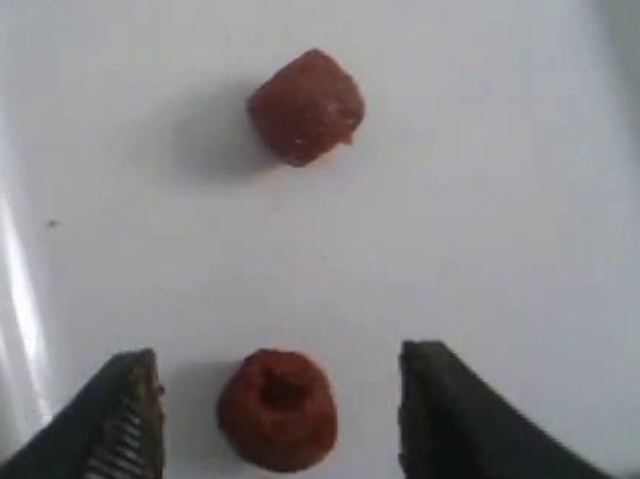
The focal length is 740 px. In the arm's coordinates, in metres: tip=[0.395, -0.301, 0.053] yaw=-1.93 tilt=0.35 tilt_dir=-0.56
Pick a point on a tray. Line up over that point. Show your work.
Tray: pixel (532, 204)
Going straight down, the gripper lands at: (252, 323)
Error right in the image ≈ 0.074 m
Error up in the image ≈ 0.031 m
Image right, in the arm's axes = (cos(yaw), sin(yaw)) = (cos(-1.93), sin(-1.93)) = (-0.352, -0.936)
Image up, in the arm's axes = (-sin(yaw), cos(yaw)) = (0.936, -0.352)
Move = error right × image right + error up × image up = 0.074 × (-0.352, -0.936) + 0.031 × (0.936, -0.352) = (0.003, -0.080) m
Target = tip + move = (0.395, -0.301) + (0.003, -0.080) = (0.398, -0.381) m
Distance to move = √(0.003² + (-0.080)²) = 0.080 m
Lined up to begin with (within 0.02 m)? 0.080 ≥ 0.02, so no
